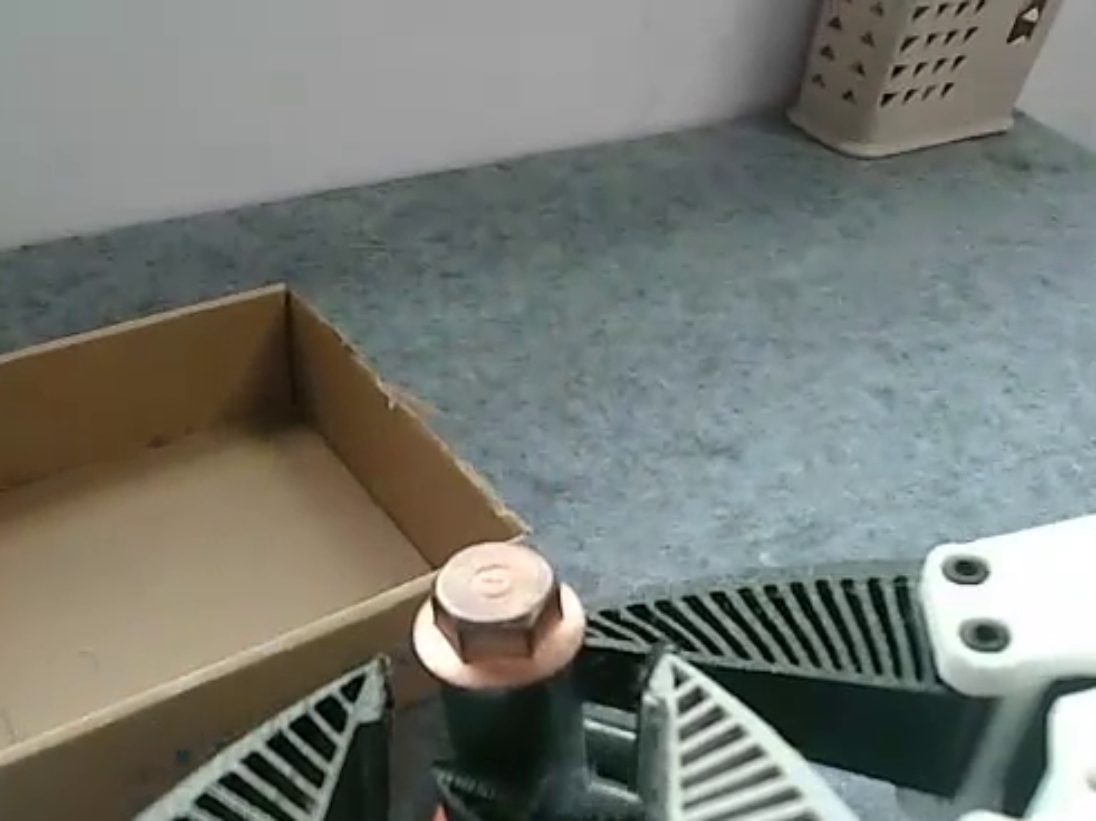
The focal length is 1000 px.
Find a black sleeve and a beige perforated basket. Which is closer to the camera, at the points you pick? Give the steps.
Black sleeve: at (514, 726), depth ≈ 12.5 cm
Beige perforated basket: at (905, 68), depth ≈ 56.2 cm
Compare the depths: 12.5 < 56.2
Closer to the camera: black sleeve
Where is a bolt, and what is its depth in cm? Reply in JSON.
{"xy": [496, 614], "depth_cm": 11.7}
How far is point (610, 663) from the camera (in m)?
0.14
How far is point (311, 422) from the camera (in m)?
0.38
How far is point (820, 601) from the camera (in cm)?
14.0
